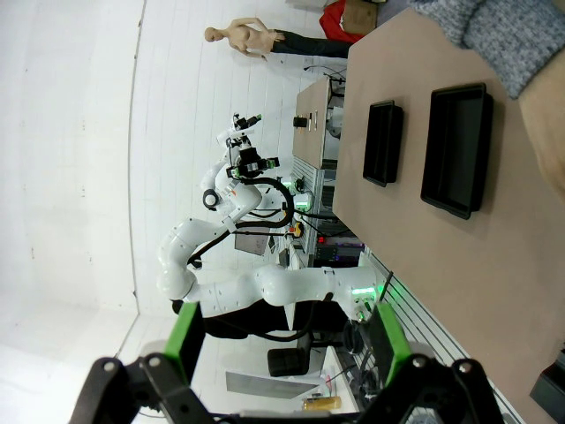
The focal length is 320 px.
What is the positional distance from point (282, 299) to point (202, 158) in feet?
9.11

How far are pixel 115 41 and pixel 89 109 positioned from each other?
34.13 inches

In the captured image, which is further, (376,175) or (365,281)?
(365,281)

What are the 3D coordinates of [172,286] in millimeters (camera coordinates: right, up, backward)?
(-331, -202, -897)

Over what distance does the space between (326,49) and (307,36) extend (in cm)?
45.5

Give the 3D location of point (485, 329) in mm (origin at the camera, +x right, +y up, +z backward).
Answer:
(281, -153, -354)

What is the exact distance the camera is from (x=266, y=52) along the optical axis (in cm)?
304.1

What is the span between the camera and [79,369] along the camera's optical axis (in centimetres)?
242.7

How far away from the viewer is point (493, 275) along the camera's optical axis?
0.36 m

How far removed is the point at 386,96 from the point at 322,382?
1.13 meters

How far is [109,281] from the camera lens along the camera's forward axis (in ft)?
11.59

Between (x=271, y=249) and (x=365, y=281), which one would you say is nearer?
(x=365, y=281)

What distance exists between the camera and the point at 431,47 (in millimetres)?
494

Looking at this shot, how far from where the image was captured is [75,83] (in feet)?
9.73

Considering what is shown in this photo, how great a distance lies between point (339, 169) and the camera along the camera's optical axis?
1067 millimetres

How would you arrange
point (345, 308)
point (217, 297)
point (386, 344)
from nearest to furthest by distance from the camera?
point (386, 344) → point (217, 297) → point (345, 308)

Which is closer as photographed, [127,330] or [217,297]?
[217,297]

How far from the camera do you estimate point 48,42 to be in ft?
9.04

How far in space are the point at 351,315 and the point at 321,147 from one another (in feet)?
3.90

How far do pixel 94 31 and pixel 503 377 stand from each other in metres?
4.38

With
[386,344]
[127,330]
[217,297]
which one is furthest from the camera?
[127,330]

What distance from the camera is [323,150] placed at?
192.3 cm

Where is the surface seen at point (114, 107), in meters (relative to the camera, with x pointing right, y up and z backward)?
(-1.931, 1.285, -3.112)
